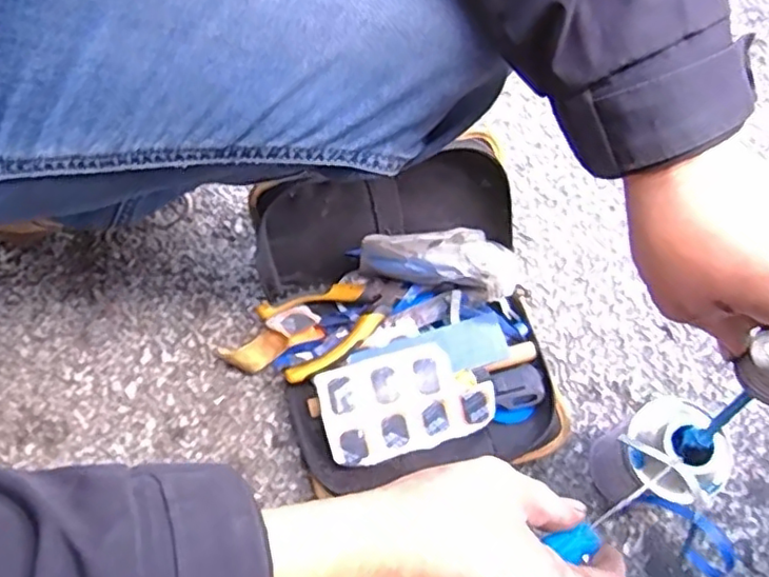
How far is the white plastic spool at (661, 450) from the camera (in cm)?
41.4
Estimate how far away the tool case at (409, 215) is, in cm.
49.4
